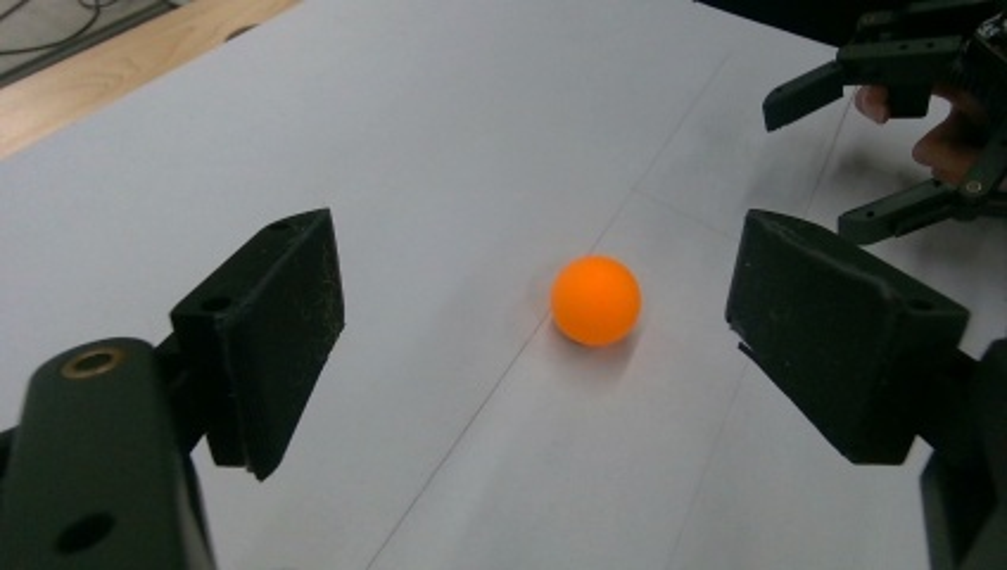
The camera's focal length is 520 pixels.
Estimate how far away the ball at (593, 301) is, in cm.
22.4
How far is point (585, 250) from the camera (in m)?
0.275
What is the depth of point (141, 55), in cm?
38.7
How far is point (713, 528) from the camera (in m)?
0.199
